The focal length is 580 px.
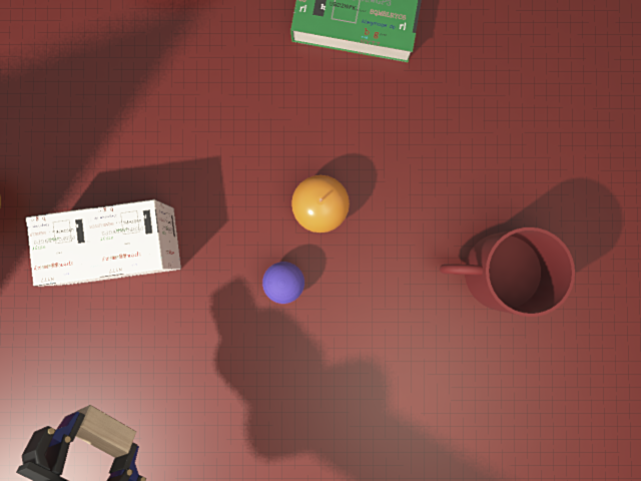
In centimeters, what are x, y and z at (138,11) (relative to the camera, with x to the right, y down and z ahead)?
(-20.6, -25.9, 66.2)

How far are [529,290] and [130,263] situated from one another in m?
0.42

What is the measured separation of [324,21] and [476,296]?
1.111 feet

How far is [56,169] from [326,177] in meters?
0.30

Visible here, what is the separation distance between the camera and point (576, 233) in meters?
0.65

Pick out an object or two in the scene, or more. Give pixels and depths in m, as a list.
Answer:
- mug [518,272]: 0.644 m
- box [102,243]: 0.571 m
- block [105,432]: 0.494 m
- ball [283,283]: 0.602 m

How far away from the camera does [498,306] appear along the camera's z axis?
22.86 inches

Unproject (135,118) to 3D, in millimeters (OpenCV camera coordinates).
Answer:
(-207, -136, 656)

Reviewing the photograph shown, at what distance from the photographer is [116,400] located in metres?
0.64

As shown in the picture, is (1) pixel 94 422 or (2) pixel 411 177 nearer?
(1) pixel 94 422

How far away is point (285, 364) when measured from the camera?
64.2 cm

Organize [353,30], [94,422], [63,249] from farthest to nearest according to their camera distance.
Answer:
[353,30], [63,249], [94,422]

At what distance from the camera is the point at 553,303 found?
0.57 m

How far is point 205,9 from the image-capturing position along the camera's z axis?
2.175 ft

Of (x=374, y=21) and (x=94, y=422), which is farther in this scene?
(x=374, y=21)

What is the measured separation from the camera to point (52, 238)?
1.874 feet

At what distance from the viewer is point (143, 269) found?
57.0 cm

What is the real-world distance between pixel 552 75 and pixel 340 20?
24.8 centimetres
